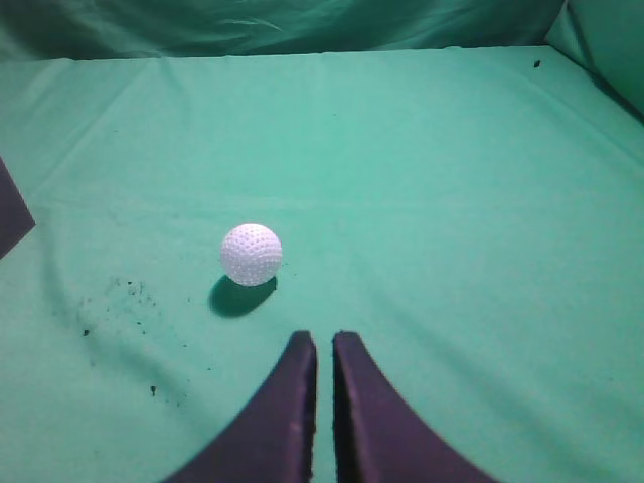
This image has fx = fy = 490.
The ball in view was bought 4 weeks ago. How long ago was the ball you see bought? 4 weeks ago
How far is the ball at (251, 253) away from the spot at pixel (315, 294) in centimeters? 5.0cm
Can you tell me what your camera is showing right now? A dimpled, pale pinkish-white ball rests on a green surface with a few small dark specks, and two dark gripper fingers show at the bottom edge.
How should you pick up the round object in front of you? Close the fingers gently around its middle on opposite sides so it doesn't roll away.
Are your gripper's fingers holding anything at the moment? No, there is nothing between them.
